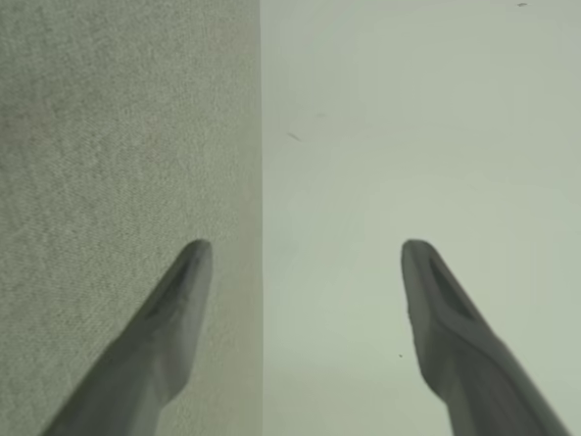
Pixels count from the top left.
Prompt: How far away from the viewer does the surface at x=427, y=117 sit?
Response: 0.562 m.

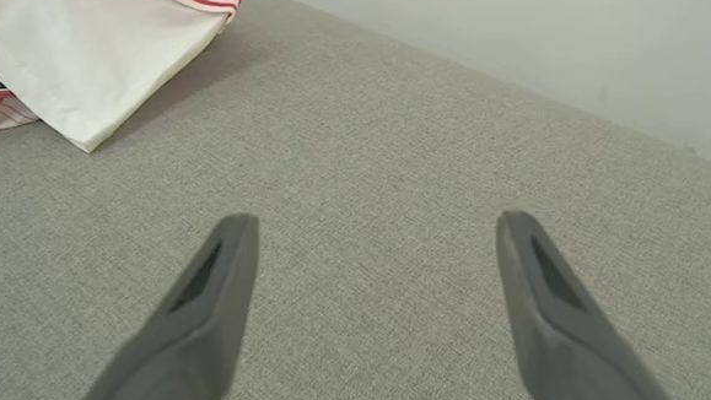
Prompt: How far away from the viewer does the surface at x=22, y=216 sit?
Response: 0.295 m.

